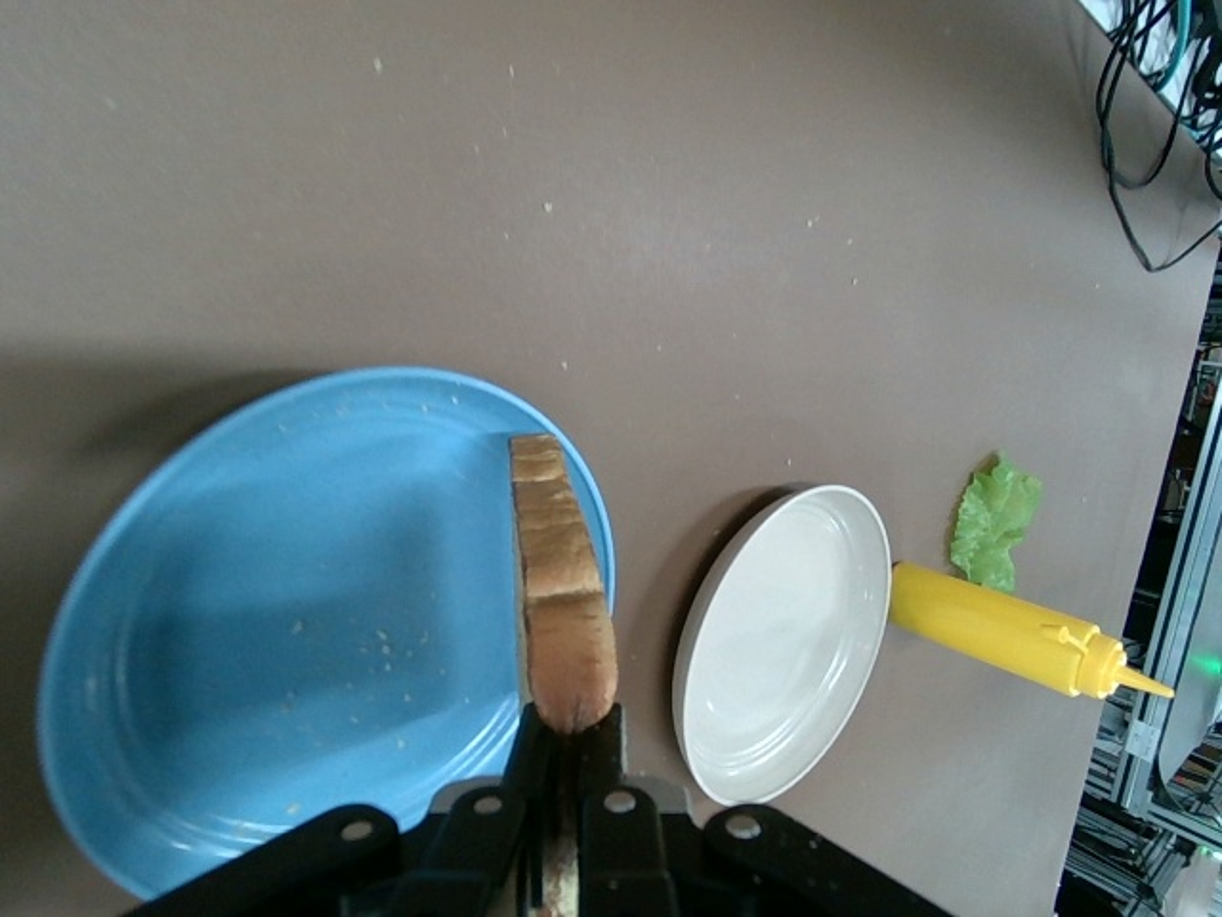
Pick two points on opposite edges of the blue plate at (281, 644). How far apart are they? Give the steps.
True size ≈ 20.4 cm
Edge pixels: (41, 689), (609, 535)
Size in pixels = √((609 − 41)² + (689 − 535)²) = 589 px
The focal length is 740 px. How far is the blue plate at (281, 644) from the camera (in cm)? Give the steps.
Depth = focal length × true size ÷ size in pixels = 740 × 20.4 ÷ 589 = 25.6 cm
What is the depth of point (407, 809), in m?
0.291
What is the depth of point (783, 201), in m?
0.392
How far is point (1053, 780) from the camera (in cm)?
105.5
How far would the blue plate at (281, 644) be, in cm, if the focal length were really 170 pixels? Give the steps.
Depth = focal length × true size ÷ size in pixels = 170 × 20.4 ÷ 589 = 5.9 cm
